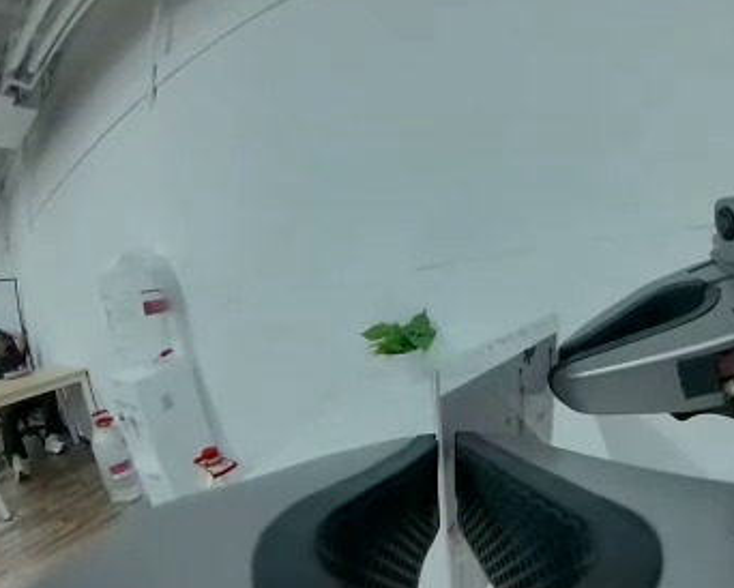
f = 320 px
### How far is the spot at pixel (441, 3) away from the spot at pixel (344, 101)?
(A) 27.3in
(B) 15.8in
B

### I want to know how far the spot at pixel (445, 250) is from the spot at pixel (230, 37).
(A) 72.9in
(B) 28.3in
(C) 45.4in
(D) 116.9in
C

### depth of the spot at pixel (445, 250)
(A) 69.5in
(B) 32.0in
B

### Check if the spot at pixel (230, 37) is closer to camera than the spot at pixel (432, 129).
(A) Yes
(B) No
B

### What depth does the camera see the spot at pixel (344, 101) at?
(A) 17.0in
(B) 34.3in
B

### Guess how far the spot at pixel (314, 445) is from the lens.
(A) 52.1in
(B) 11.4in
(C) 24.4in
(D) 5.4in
C

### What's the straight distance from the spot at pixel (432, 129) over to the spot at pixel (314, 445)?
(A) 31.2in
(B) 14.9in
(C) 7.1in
A

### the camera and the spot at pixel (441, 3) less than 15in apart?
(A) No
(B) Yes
A

